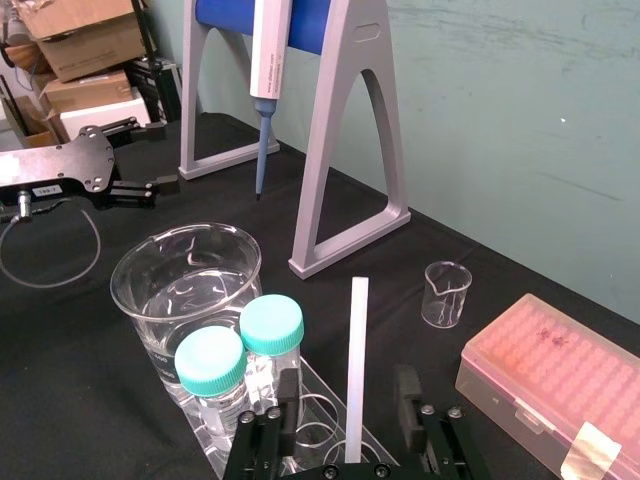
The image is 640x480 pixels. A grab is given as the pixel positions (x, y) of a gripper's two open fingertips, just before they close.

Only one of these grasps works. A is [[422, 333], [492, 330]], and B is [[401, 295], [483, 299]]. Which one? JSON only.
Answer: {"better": "B", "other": "slips"}

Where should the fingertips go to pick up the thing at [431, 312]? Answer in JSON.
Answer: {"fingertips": [[409, 292], [476, 308]]}

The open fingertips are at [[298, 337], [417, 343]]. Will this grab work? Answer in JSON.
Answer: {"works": true}

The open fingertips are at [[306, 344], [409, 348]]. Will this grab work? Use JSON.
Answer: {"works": true}

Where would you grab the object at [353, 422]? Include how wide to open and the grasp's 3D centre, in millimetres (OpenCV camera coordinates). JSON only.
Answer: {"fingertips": [[299, 341], [417, 352]], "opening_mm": 52, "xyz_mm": [15, 44, 173]}

